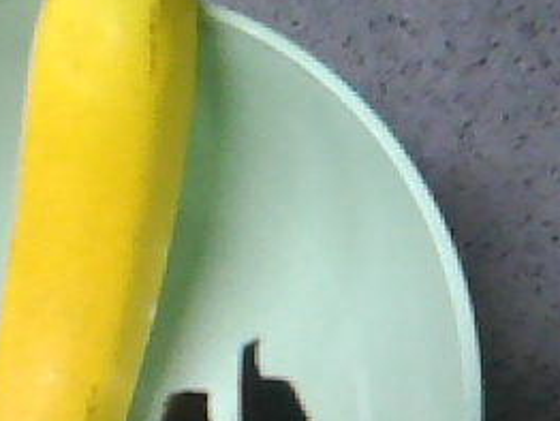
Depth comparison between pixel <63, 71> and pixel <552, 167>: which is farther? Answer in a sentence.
Of pixel <63, 71> and pixel <552, 167>, the more distant from the viewpoint is pixel <552, 167>.
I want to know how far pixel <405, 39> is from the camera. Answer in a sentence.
Relative to the camera, pixel <405, 39> sits at a depth of 36 centimeters.
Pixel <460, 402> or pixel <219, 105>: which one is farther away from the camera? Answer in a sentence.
Of pixel <460, 402> and pixel <219, 105>, the more distant from the viewpoint is pixel <219, 105>.
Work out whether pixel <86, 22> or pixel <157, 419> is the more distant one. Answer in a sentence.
Of the pair pixel <86, 22> and pixel <157, 419>, the one farther out is pixel <157, 419>.
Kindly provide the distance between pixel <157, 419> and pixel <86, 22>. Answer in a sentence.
The actual distance between pixel <157, 419> and pixel <86, 22> is close to 13 centimeters.
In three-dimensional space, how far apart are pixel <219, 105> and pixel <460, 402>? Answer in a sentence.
The actual distance between pixel <219, 105> and pixel <460, 402> is close to 10 centimeters.
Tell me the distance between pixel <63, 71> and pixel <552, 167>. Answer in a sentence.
The segment joining pixel <63, 71> and pixel <552, 167> has a length of 17 centimeters.
